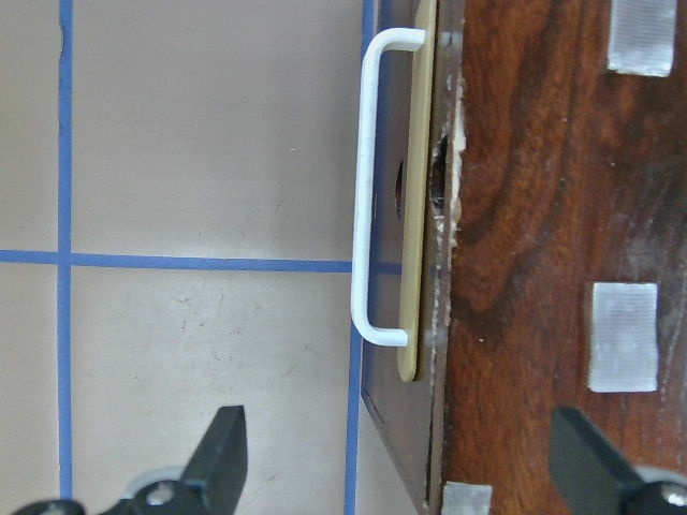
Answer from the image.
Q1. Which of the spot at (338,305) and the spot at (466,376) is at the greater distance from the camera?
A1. the spot at (338,305)

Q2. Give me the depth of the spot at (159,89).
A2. 15.9 inches

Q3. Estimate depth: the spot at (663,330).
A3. 9.6 inches

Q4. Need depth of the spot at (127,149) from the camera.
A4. 16.0 inches

